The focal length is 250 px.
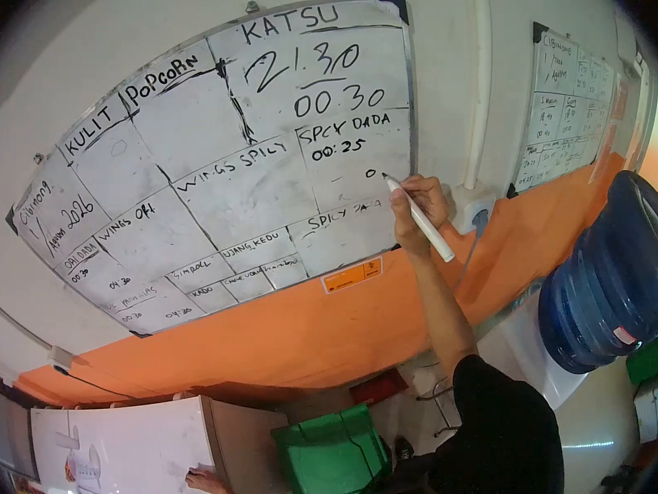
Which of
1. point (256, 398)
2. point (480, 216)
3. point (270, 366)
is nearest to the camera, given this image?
point (480, 216)

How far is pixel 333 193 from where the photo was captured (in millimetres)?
325

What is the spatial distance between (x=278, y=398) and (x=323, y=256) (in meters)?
1.321

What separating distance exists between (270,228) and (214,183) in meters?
0.102

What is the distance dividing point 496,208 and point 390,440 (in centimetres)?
132.1

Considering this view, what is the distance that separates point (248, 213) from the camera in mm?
306

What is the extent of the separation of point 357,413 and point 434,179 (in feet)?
2.770

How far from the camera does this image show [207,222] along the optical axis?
29.3 cm

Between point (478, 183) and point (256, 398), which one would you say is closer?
point (478, 183)

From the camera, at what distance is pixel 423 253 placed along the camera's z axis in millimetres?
341

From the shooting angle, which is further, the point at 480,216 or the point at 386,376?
the point at 386,376

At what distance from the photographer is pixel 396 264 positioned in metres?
0.510

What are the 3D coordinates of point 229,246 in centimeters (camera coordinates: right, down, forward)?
(-13.7, -0.2, 33.2)

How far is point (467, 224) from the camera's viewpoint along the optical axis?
1.297ft

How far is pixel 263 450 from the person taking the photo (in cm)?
69.5

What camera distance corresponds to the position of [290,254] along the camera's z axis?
380 millimetres

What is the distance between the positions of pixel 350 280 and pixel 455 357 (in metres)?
0.257

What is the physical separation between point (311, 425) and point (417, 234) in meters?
0.829

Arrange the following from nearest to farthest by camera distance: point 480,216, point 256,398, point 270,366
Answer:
point 480,216 → point 270,366 → point 256,398

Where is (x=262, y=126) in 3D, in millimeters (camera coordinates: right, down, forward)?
(-68, -125, 233)

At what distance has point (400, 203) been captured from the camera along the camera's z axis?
28.9 cm

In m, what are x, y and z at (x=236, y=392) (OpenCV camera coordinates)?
(-0.513, 0.810, 1.170)
